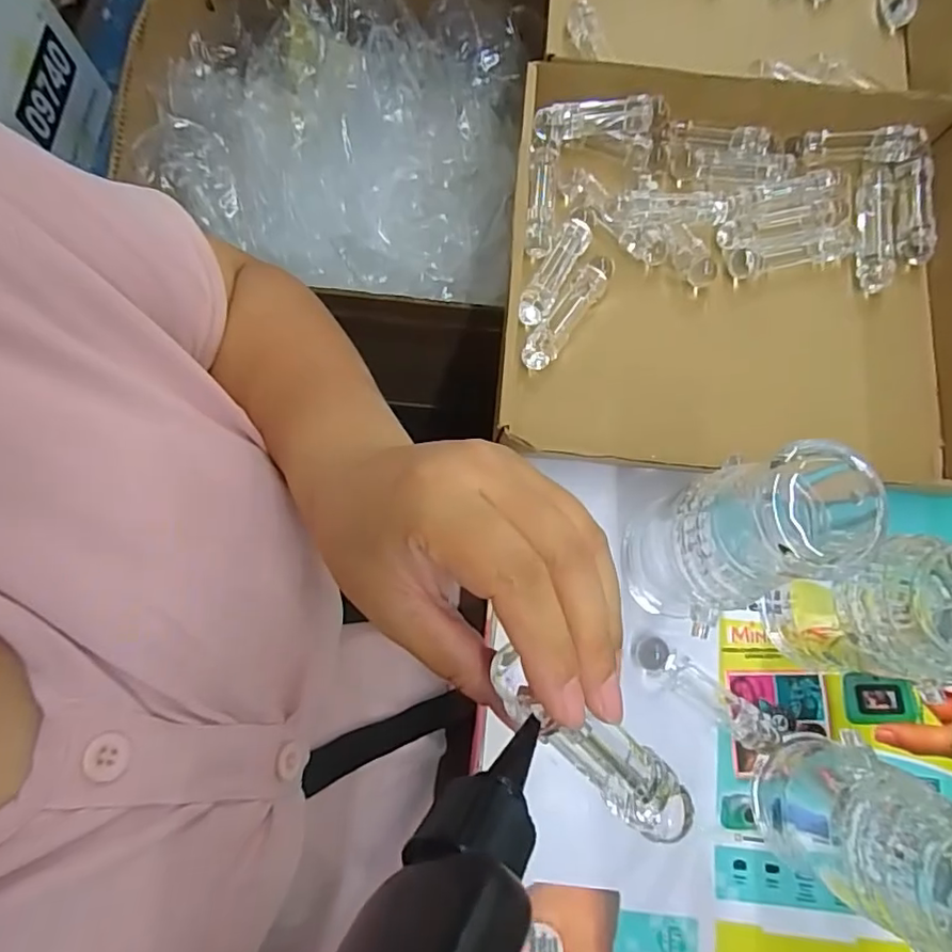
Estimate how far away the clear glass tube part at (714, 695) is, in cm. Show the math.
Opposite edges: (633, 642), (776, 747)
True size ≈ 10.7 cm
Apparent size = √((776 - 633)² + (747 - 642)²) = 177 px
Focal length ≈ 610 px
Distance from the camera = focal length × true size / apparent size = 610 × 10.7 / 177 = 36.9 cm
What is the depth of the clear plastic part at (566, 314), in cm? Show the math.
Opposite edges: (607, 259), (525, 368)
True size ≈ 9.4 cm
Apparent size = √((607 - 525)² + (368 - 259)²) = 136 px
Distance from the camera = focal length × true size / apparent size = 610 × 9.4 / 136 = 42.2 cm
